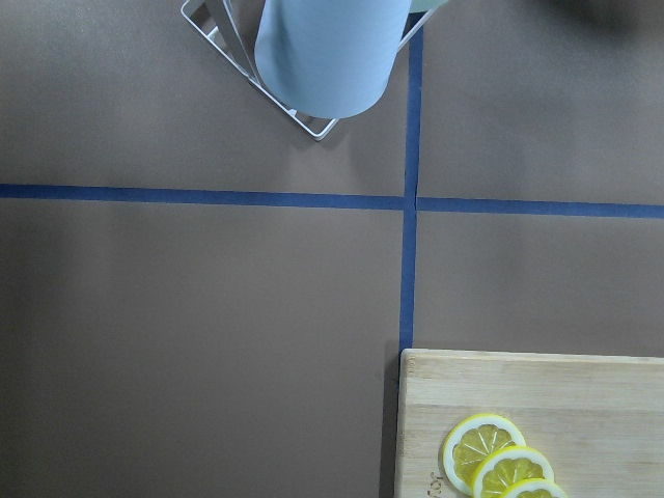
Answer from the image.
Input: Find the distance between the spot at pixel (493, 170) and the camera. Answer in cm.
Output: 35.2 centimetres.
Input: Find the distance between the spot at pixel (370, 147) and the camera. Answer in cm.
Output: 35.1 centimetres.
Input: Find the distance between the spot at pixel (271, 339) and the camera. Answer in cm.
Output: 35.2 centimetres.
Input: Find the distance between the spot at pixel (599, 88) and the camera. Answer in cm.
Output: 35.3 centimetres.
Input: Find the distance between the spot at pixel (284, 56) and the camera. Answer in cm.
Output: 23.1 centimetres.
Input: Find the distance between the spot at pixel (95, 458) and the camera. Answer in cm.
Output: 35.1 centimetres.
